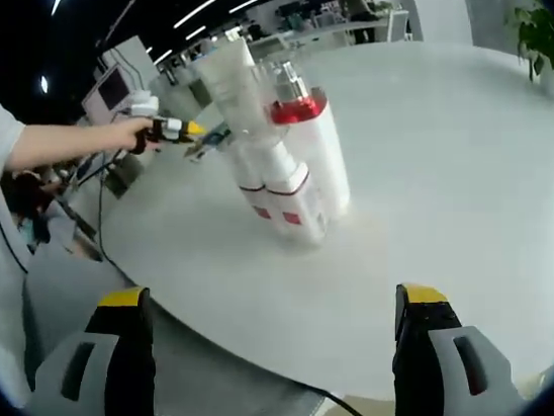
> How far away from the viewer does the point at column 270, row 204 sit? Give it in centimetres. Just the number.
17.6
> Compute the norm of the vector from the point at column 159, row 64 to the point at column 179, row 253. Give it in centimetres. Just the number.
541.1
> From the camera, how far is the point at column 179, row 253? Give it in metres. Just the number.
0.279
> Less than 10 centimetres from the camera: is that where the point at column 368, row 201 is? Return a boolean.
False
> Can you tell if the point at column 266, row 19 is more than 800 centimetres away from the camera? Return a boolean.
False
